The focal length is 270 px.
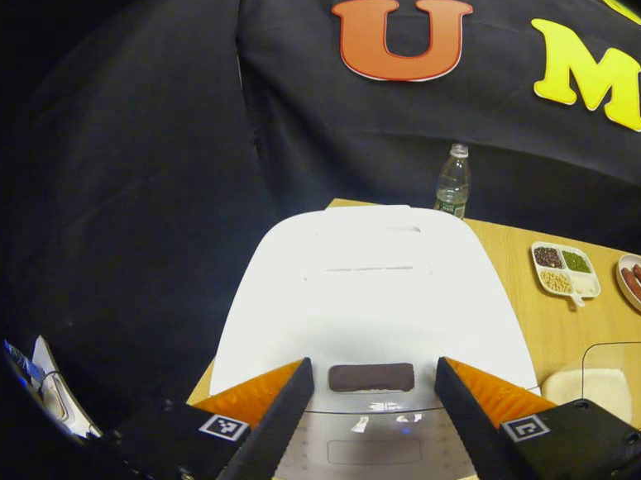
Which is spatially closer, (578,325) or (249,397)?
(249,397)

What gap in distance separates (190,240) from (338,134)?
0.453 metres

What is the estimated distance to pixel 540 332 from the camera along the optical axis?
25.9cm

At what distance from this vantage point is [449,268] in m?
0.209

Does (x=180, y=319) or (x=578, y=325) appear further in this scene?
(x=180, y=319)

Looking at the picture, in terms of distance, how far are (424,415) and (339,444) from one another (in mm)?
57

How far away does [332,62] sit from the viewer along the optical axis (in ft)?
1.535

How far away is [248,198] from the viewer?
2.275 ft

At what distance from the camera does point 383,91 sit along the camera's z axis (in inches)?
18.35

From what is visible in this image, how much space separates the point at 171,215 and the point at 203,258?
15.2 centimetres

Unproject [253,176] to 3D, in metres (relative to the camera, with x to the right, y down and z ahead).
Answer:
(-0.188, -0.193, 0.688)

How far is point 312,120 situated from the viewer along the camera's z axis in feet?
1.856

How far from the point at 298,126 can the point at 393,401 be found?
0.632 metres

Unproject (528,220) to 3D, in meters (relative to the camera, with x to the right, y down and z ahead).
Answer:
(0.492, -0.063, 0.491)

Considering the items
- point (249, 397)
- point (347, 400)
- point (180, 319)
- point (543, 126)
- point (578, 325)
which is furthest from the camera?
point (180, 319)

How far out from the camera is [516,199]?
1.568 ft

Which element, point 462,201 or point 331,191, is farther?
point 331,191

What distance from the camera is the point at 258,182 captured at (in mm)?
700

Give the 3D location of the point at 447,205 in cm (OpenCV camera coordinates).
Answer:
(21.7, -7.2, 41.7)

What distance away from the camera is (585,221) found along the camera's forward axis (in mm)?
411

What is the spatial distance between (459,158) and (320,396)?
1.367 feet

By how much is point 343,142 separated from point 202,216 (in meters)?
0.396

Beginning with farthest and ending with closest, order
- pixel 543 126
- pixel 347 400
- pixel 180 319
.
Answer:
1. pixel 180 319
2. pixel 543 126
3. pixel 347 400
